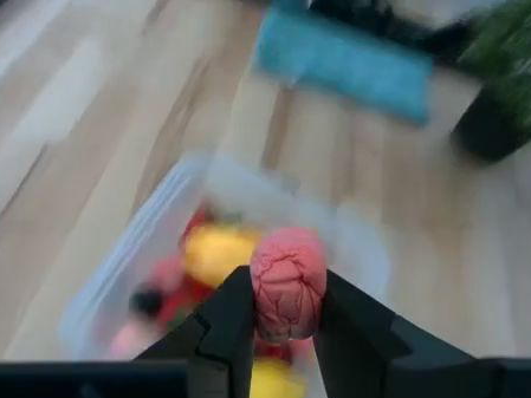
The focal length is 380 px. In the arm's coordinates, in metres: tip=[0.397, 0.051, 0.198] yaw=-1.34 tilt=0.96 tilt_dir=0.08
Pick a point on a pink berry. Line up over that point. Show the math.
Pink berry: at (289, 280)
Where the gripper would land: (281, 283)
Offset right in the picture ≈ -0.004 m
Offset up in the picture ≈ -0.008 m
Picture right, in the arm's axes = (cos(yaw), sin(yaw)) = (cos(-1.34), sin(-1.34)) = (0.229, -0.973)
Picture up, in the arm's axes = (-sin(yaw), cos(yaw)) = (0.973, 0.229)
Move = offset right * picture right + offset up * picture up = -0.004 * (0.229, -0.973) + (-0.008) * (0.973, 0.229) = (-0.009, 0.002) m
Goal = tip + move = (0.397, 0.051) + (-0.009, 0.002) = (0.388, 0.053) m
Distance to move = sqrt((-0.009)^2 + 0.002^2) = 0.009 m
Lined up before the move (within 0.02 m)? 0.009 < 0.02, so yes
